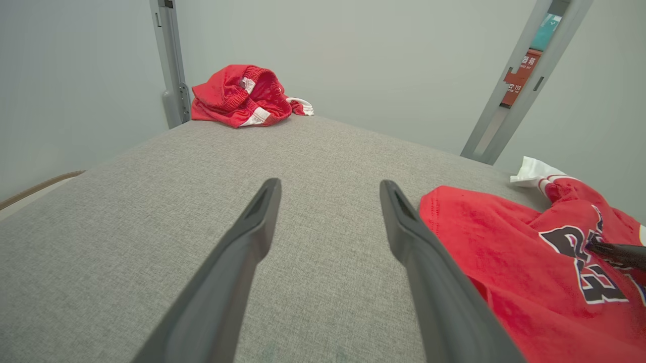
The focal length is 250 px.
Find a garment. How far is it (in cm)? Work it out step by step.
Position in the image: (240, 99)
Opposite edges: (252, 65), (252, 124)
Span in the image = 124 − 65 = 59 px
True span ≈ 10.2 cm
Distance = focal length × true span / span in the image = 250 × 10.2 / 59 = 43.2 cm
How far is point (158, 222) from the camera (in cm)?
22.9
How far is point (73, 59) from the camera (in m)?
0.502
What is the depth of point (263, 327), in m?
0.172
